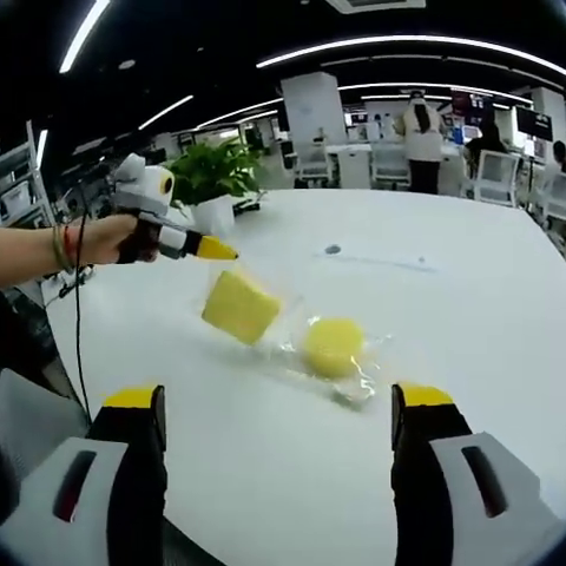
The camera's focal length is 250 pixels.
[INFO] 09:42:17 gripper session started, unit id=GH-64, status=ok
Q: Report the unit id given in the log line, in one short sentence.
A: The unit id is GH-64.
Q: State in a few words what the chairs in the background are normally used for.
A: Sitting on
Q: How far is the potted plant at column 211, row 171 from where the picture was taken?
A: 709 mm
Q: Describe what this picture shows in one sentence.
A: A hand holds a gripper device over a white table with two yellow objects in clear plastic, in an office with people in the background.
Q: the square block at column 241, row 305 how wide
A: 88 mm
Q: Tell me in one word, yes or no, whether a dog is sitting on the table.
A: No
